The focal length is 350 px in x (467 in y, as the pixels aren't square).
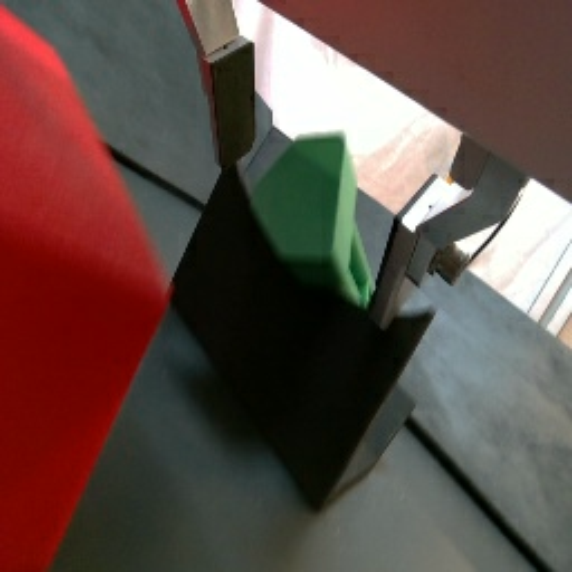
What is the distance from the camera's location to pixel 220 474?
0.387 feet

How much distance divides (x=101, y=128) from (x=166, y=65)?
0.124m

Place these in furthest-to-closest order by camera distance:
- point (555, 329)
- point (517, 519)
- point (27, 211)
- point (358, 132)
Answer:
point (358, 132), point (555, 329), point (517, 519), point (27, 211)

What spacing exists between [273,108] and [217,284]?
2.160 feet

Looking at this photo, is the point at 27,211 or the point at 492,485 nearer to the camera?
the point at 27,211

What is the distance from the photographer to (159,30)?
16.53 inches

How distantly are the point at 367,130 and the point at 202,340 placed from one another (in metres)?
0.556

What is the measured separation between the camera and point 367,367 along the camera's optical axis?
0.137m

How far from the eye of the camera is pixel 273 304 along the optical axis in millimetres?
161

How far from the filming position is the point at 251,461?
0.444ft

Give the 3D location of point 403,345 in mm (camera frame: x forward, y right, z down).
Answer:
(131, 46, 16)

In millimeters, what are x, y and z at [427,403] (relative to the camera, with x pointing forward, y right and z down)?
(342, 146, 85)

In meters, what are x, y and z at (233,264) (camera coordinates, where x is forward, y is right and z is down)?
(0.176, -0.023, -0.009)

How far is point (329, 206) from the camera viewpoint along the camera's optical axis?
12.9 cm

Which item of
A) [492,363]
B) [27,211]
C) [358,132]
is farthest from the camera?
[358,132]

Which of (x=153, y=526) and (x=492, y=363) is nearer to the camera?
(x=153, y=526)

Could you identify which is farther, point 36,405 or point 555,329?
point 555,329

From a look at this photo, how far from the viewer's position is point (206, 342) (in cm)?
17.8

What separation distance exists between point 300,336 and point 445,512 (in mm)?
163

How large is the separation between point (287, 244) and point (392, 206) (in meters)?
0.508

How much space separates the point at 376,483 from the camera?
0.637ft

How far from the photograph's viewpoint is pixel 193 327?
0.603 ft

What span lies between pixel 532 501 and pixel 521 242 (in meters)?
0.316
